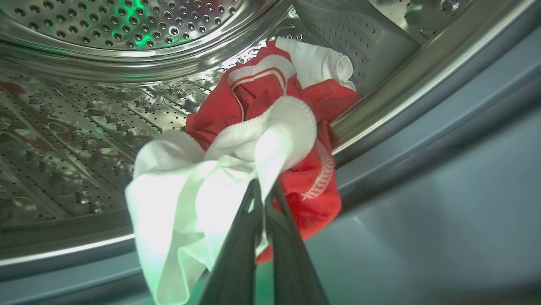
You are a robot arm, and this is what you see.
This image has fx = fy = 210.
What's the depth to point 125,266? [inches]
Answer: 5.0 inches
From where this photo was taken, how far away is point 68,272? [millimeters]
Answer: 113 millimeters
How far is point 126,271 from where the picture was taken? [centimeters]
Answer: 12.7 centimeters
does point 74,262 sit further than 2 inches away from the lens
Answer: yes
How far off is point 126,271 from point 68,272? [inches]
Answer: 1.2 inches
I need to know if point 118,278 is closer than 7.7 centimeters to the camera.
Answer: no
